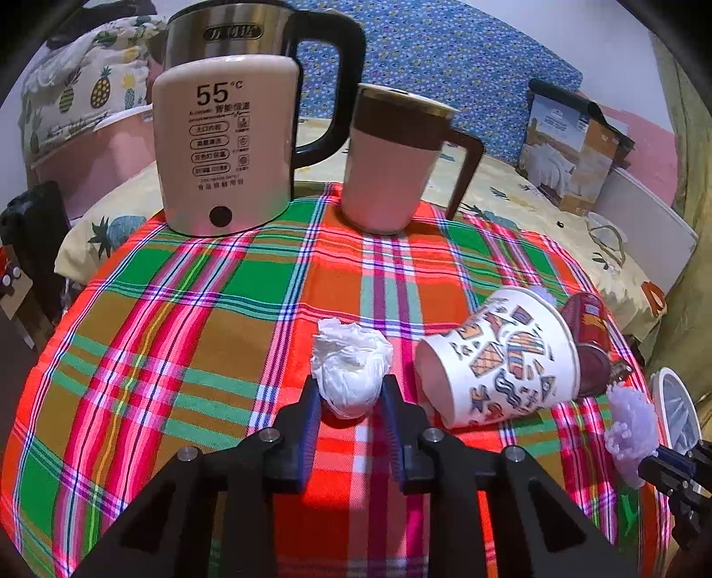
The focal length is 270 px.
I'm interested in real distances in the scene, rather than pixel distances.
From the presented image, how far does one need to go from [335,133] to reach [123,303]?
248 millimetres

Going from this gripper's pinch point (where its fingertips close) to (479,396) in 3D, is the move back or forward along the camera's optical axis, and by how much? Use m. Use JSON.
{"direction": "back", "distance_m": 0.022}

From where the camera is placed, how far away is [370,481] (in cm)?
10.8

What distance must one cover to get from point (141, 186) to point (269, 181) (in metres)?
0.467

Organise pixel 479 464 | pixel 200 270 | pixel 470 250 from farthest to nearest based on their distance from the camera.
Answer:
pixel 470 250 → pixel 200 270 → pixel 479 464

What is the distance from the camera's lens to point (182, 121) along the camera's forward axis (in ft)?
0.452

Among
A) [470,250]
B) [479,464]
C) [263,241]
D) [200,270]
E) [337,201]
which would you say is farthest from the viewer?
[337,201]

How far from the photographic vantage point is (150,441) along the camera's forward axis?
95 millimetres

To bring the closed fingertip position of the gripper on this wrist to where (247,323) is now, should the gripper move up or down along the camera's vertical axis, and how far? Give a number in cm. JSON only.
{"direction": "up", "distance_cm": 2.8}

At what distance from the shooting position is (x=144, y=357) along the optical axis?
4.91 inches

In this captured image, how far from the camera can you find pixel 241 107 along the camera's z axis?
149mm

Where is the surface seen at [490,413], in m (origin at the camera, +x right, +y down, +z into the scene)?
(0.065, 0.049, 0.113)

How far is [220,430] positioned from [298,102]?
273mm

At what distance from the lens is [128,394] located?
10.7 centimetres

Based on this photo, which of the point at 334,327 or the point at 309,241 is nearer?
the point at 334,327

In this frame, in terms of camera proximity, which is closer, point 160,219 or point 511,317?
point 511,317

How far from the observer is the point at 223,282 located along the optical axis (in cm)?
17.7

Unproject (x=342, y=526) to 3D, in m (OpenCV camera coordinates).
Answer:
(-0.004, 0.093, 0.091)

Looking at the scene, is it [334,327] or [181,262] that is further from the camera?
[181,262]

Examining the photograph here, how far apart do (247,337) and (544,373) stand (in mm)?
161

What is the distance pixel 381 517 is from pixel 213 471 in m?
0.077

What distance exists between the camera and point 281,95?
16.8 cm

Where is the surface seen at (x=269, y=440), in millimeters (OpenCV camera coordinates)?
(-26, 40, 75)

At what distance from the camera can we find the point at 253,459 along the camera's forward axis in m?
0.066

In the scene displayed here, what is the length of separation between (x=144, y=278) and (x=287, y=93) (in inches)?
7.52

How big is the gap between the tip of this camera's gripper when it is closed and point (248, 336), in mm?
67

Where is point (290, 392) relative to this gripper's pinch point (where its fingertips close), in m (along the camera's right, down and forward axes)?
(-0.031, 0.006, 0.001)
